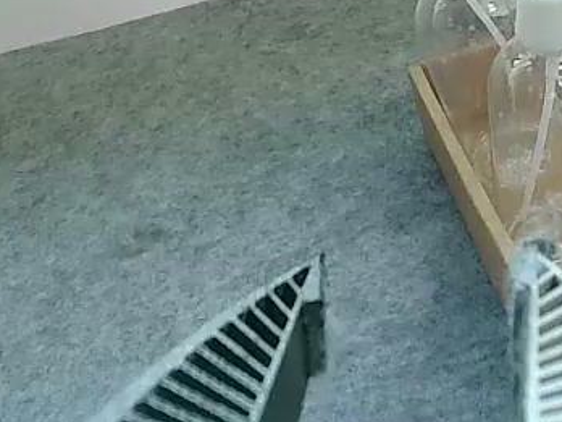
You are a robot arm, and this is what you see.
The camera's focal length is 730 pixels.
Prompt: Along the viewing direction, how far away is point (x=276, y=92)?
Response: about 0.396 meters

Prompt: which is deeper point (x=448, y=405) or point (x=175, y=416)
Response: point (x=448, y=405)

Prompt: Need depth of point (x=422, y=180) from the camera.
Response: about 0.324 meters

